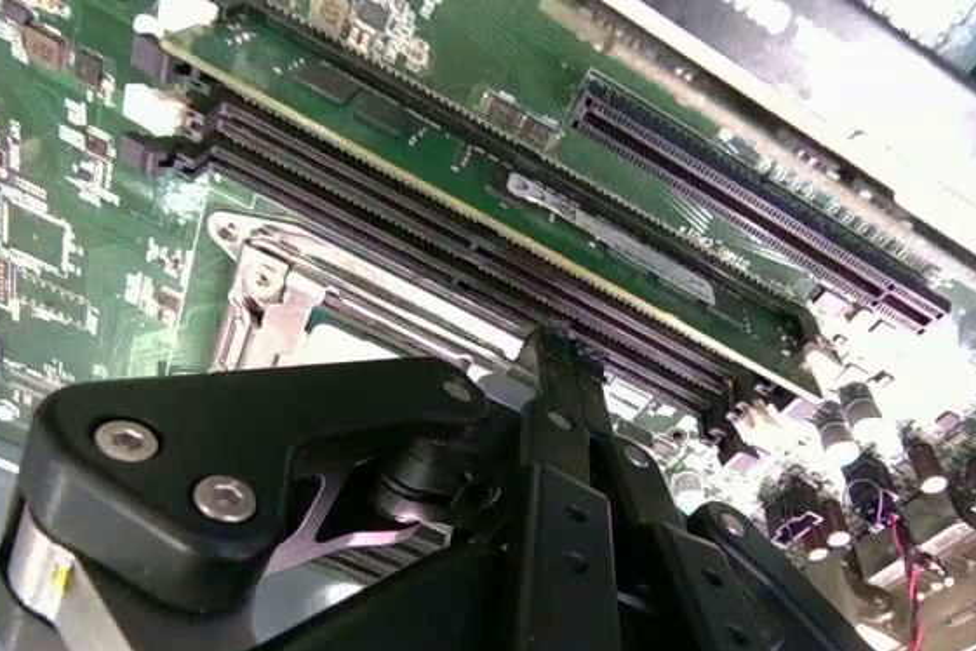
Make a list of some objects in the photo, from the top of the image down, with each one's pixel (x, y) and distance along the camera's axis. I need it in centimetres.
silver metal bar: [630, 249]; 13.6 cm
green RAM module: [748, 324]; 14.1 cm

